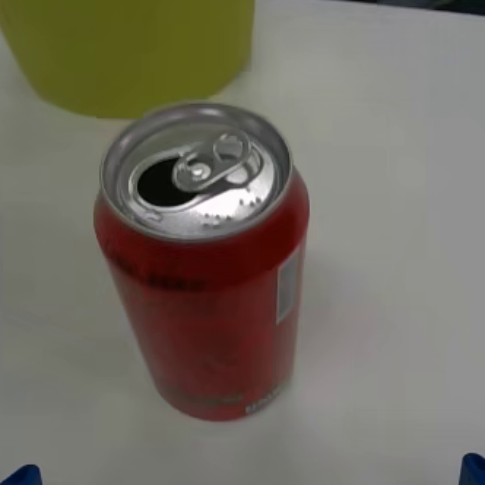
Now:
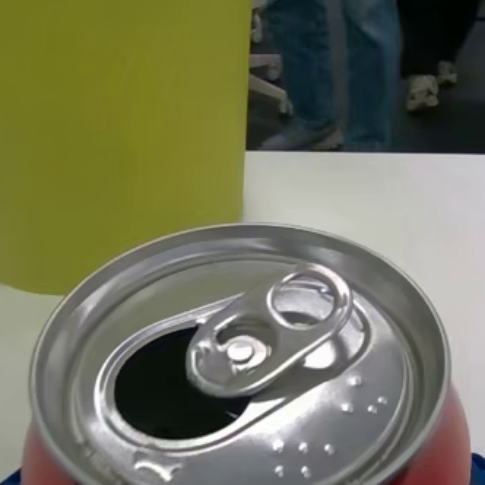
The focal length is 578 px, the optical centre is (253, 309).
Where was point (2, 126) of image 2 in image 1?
out of view
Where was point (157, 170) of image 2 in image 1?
[178, 24]
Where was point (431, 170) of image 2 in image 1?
[422, 30]
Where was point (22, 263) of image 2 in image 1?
[69, 90]
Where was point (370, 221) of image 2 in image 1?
[355, 76]
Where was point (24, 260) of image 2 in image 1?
[70, 88]
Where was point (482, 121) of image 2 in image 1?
out of view
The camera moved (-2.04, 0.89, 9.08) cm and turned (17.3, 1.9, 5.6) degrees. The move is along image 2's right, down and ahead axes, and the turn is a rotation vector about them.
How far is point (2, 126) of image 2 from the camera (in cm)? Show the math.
In image 1: out of view, so can't triangulate
Depth: about 21.8 cm
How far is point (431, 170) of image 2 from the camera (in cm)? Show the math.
In image 1: (422, 30)
Lens distortion: small
Corrected for the turn = (422, 30) rotated by (-17.3, -1.9, -5.6) degrees = (370, 212)
Parallax in x = 370 - 431 = -61 px
Pixels from centre = 370 - 253 = 117 px
Depth = (focal length * move right - pixels from centre * move ahead) / parallax = (578 * (-2.04) - 117 * 9.08) / (-61) = (-1179.12 - 1062.36) / (-61) = -2241.48 / (-61) = 36.7 cm
